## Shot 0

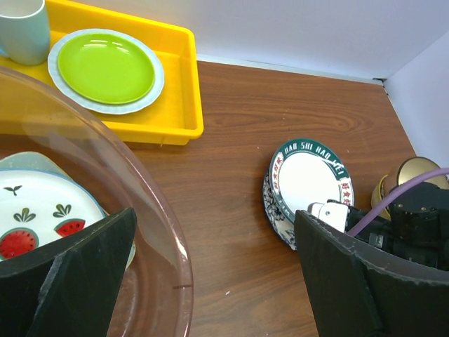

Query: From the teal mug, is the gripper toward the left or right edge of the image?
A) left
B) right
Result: B) right
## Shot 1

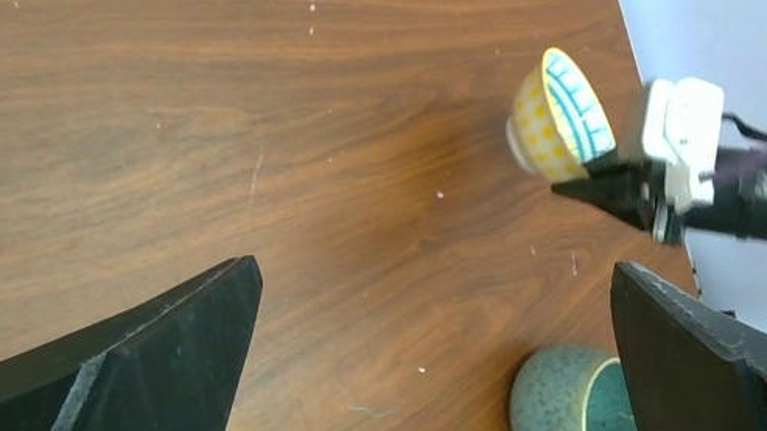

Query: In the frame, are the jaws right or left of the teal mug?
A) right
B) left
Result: B) left
